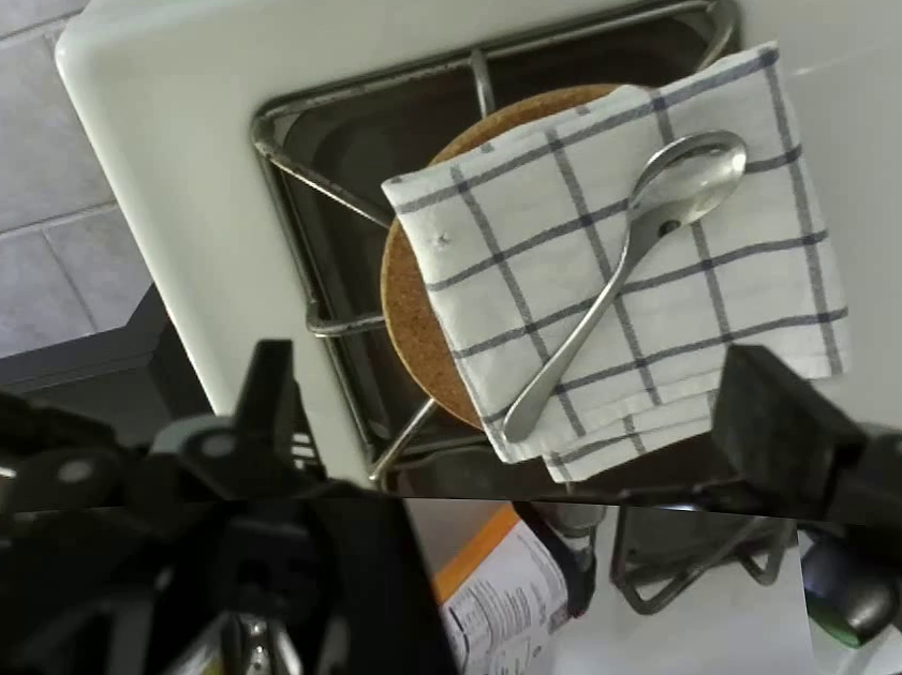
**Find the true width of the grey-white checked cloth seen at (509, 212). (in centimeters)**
Just about 15.5 cm.

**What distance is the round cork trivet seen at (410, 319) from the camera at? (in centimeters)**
Maybe 36.4 cm.

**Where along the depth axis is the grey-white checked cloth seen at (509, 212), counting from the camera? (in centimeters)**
Somewhere near 31.4 cm.

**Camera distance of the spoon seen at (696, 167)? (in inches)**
Maybe 11.3 in.

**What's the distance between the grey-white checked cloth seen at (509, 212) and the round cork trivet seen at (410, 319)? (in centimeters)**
About 7.6 cm.

